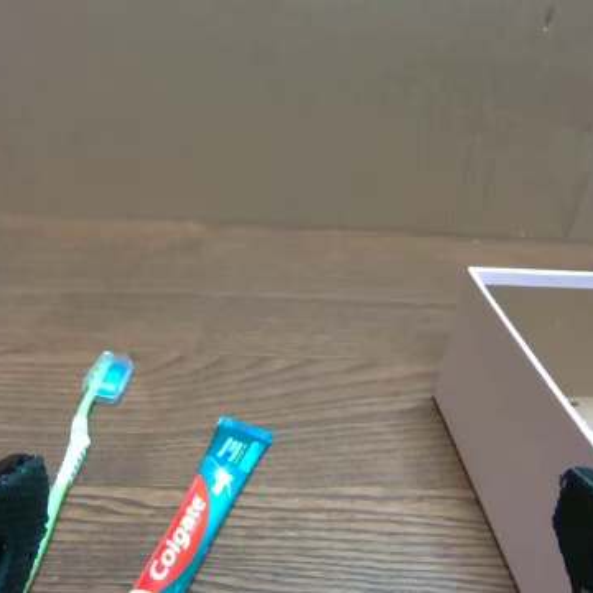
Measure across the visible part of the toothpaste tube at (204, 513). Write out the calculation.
Actual size ≈ 2.3 cm
Opposite edges: (181, 502), (222, 523)
Apparent size = sqrt((222 - 181)^2 + (523 - 502)^2) = 46 px
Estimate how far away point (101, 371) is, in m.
0.356
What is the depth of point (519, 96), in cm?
55.3
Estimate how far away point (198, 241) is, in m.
0.567
